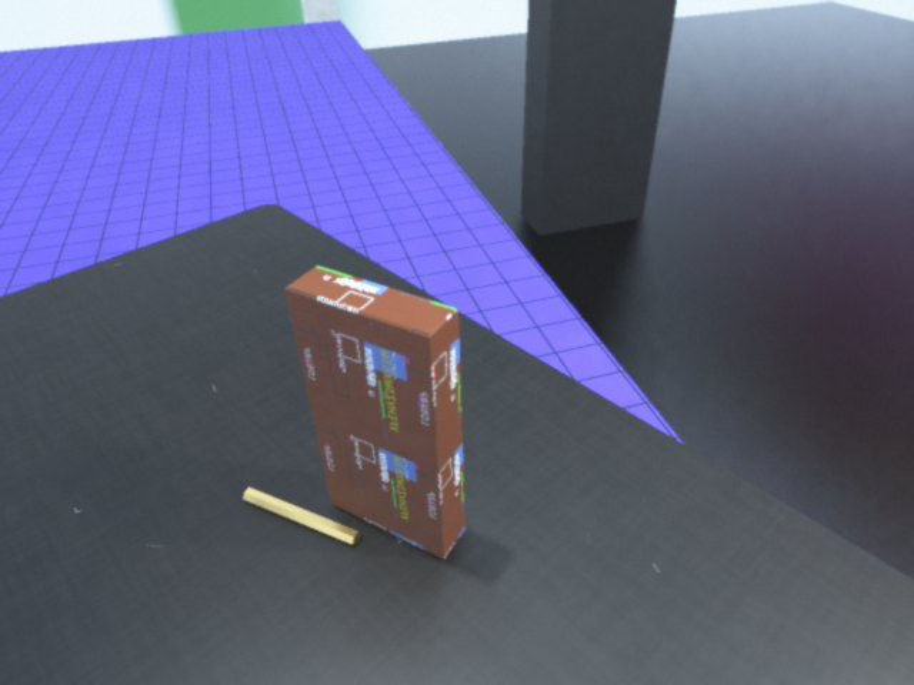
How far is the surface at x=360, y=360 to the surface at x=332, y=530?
97 mm
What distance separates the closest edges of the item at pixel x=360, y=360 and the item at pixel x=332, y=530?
8 mm
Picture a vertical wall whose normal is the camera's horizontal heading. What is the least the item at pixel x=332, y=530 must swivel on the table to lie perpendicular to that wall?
63 degrees
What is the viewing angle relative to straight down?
53 degrees
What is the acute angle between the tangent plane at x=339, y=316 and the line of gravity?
1 degree
